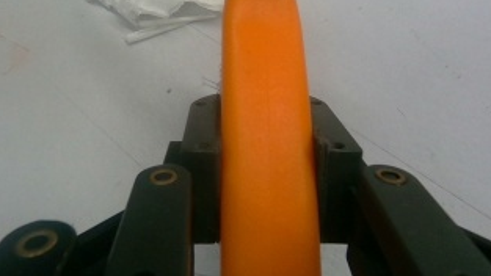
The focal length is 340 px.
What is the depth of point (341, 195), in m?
0.078
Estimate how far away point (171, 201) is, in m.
0.064
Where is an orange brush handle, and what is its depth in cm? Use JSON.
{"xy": [270, 240], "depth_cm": 7.3}
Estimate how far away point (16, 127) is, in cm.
20.5
